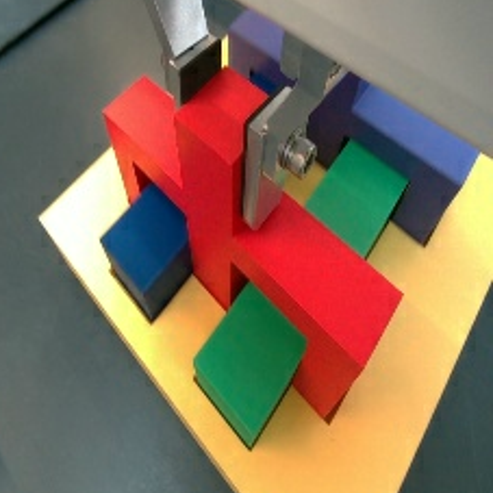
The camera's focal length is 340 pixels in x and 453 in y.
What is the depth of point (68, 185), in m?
0.301
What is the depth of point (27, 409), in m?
0.230
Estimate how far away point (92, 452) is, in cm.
21.8
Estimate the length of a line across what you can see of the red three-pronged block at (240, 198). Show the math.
Physical size: about 16.3 cm
Edge pixels: (140, 81), (372, 351)
Apparent size = sqrt((372 - 140)^2 + (351 - 81)^2) = 356 px
